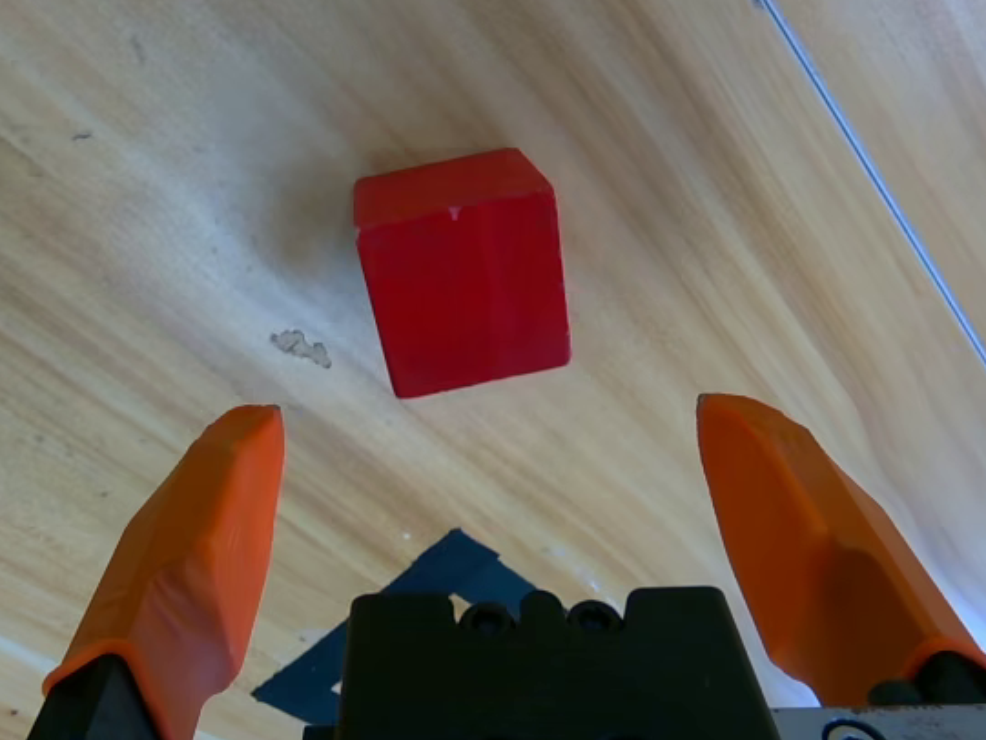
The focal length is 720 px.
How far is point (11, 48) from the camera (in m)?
0.151
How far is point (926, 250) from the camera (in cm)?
19.9
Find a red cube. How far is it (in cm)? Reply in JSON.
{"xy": [458, 234], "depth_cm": 14.0}
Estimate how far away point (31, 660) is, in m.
0.237
